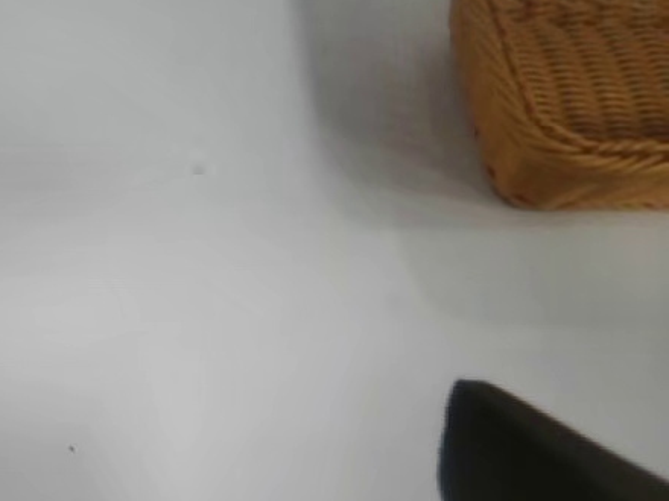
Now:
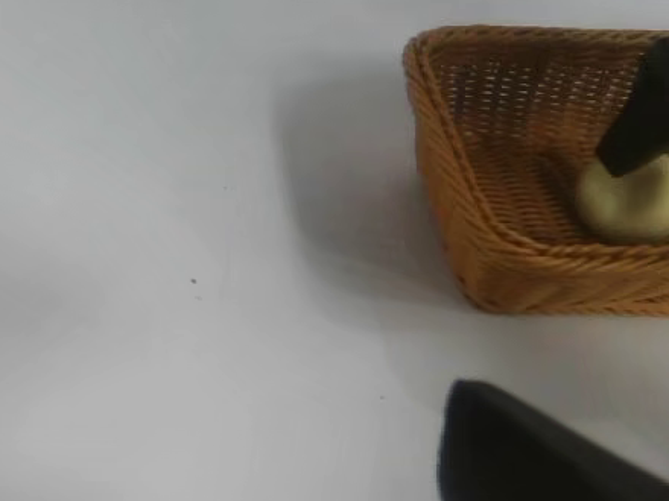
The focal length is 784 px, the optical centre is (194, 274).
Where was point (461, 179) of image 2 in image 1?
[503, 62]
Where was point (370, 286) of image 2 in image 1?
[390, 176]
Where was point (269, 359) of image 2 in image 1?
[278, 257]
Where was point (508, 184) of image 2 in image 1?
[550, 60]
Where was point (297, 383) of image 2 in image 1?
[307, 284]
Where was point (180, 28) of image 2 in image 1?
out of view
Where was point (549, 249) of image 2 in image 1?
[597, 147]
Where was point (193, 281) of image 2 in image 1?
[198, 169]
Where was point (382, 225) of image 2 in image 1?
[406, 105]
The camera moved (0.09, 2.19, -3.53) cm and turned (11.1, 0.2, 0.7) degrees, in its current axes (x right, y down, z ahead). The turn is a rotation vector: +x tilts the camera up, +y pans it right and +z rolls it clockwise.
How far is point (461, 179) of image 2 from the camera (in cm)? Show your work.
Same point in image 1: (503, 62)
Lens distortion: small
With the camera's turn undone = (503, 62) rotated by (-11.1, -0.2, -0.7) degrees = (488, 215)
Shift in y = 215 − 179 = 36 px
Pixels from centre = 215 − 274 = -59 px
Depth = (focal length × move down − pixels from centre × move ahead) / shift = (784 × 2.19 − (-59) × (-3.53)) / 36 = (1716.96 − 208.27) / 36 = 1508.69 / 36 = 41.9 cm
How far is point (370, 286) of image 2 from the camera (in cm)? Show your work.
Same point in image 1: (390, 176)
Lens distortion: small
With the camera's turn undone = (390, 176) rotated by (-11.1, -0.2, -0.7) degrees = (386, 326)
Shift in y = 326 − 286 = 40 px
Pixels from centre = 326 − 274 = 52 px
Depth = (focal length × move down − pixels from centre × move ahead) / shift = (784 × 2.19 − 52 × (-3.53)) / 40 = (1716.96 − (-183.56)) / 40 = 1900.52 / 40 = 47.5 cm
